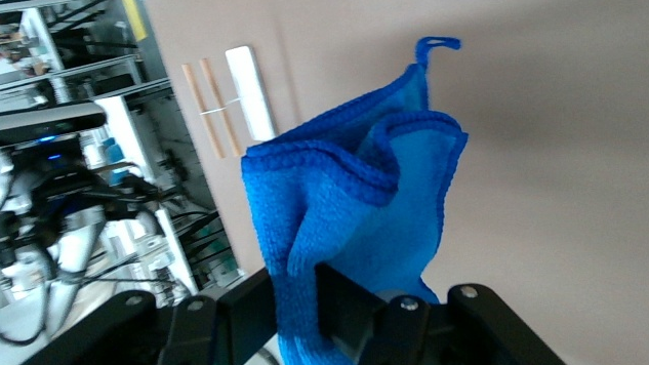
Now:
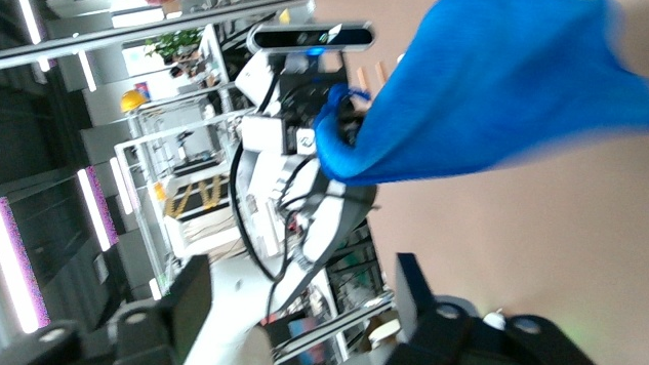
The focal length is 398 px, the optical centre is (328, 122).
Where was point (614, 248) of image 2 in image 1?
hidden
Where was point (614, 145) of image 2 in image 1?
hidden
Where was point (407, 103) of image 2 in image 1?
moved
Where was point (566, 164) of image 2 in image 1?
hidden
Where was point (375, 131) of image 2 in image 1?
moved
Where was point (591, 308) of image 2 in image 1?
hidden
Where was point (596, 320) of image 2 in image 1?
hidden
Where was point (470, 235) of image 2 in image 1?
hidden
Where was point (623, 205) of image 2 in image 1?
hidden
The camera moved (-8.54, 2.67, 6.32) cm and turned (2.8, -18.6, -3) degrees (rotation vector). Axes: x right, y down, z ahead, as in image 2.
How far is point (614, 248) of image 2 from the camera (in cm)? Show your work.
In image 1: hidden, so can't triangulate
Depth by eye ≈ 59.0 cm
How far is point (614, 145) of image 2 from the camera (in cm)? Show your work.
In image 1: hidden, so can't triangulate
Depth by eye ≈ 55.4 cm
